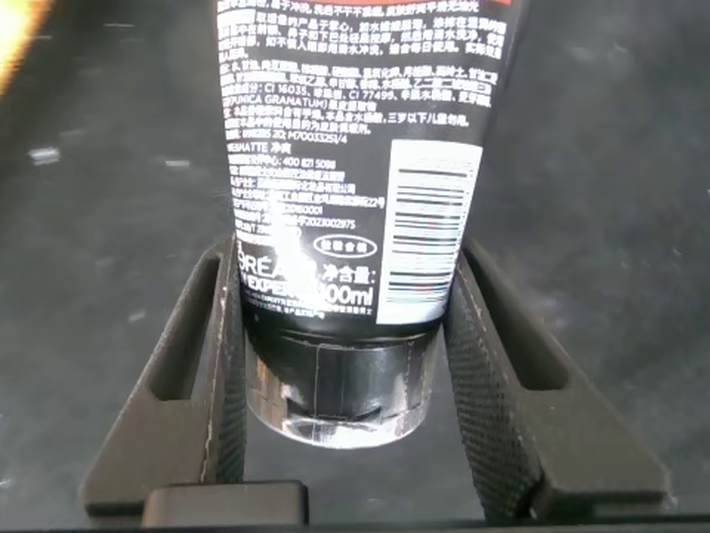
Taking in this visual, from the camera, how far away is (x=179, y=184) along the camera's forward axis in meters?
0.187

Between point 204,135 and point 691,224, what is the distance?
7.94 inches

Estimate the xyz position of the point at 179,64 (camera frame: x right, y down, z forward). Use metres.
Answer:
(-0.067, -0.077, 0.174)

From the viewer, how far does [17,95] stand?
17.2 centimetres

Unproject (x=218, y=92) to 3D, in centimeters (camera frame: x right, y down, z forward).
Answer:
(-5.3, -6.7, 17.8)

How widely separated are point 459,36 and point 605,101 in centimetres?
14.0

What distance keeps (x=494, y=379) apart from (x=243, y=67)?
68 millimetres

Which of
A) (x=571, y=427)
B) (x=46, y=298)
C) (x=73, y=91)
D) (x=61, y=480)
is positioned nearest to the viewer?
(x=571, y=427)

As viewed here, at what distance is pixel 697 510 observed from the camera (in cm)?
25.8

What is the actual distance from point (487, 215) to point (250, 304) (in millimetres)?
133

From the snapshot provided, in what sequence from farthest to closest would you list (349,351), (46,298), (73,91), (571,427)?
(46,298) > (73,91) > (349,351) > (571,427)

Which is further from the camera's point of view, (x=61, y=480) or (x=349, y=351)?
(x=61, y=480)

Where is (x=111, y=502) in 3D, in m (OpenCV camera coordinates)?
(-0.031, 0.031, 0.058)

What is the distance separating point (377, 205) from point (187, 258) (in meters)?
0.135

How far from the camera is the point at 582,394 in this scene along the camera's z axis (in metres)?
0.076

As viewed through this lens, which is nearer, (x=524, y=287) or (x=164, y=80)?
(x=164, y=80)

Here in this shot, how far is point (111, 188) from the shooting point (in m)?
0.186

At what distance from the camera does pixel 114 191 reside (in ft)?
0.611

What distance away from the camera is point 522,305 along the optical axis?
9.3cm

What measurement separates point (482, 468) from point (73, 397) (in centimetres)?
20.4

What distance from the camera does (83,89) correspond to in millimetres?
174

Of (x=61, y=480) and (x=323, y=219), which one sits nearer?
(x=323, y=219)

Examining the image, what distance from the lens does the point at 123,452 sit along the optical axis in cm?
6.4
